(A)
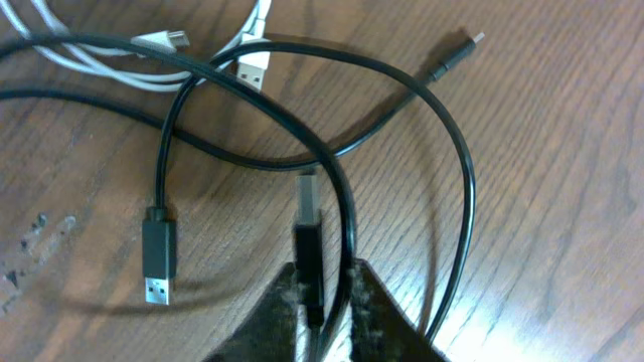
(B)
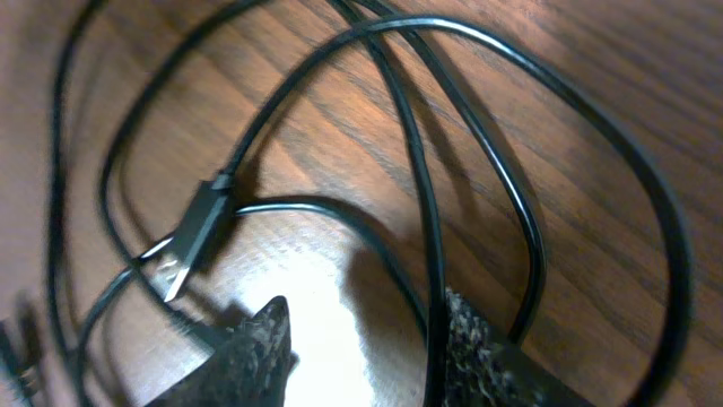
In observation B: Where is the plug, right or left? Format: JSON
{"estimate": "left"}

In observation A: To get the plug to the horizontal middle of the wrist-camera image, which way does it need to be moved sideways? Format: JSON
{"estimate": "right"}

